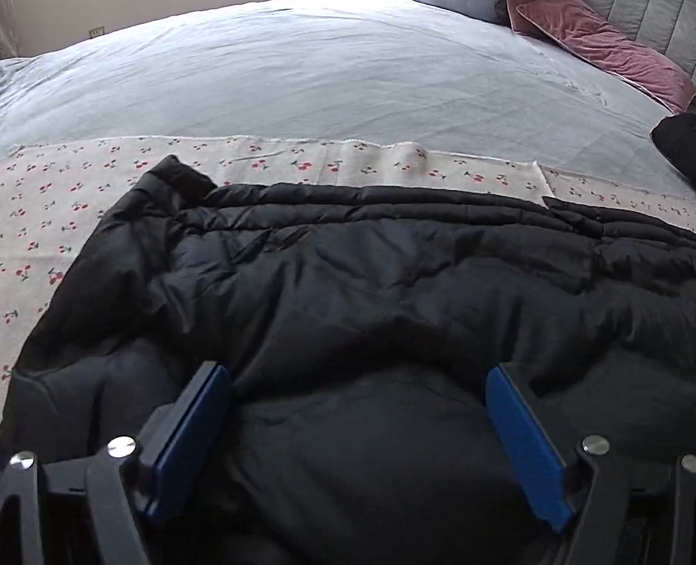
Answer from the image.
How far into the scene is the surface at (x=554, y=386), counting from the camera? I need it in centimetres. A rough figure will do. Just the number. 14
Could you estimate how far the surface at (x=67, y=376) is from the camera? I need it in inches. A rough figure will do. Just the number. 5
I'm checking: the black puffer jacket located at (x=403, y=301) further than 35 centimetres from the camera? No.
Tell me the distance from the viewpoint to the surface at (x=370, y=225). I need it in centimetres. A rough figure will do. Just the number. 19
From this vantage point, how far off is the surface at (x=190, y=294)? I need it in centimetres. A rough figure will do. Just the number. 15
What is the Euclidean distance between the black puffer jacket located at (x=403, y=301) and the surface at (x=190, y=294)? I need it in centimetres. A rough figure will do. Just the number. 9
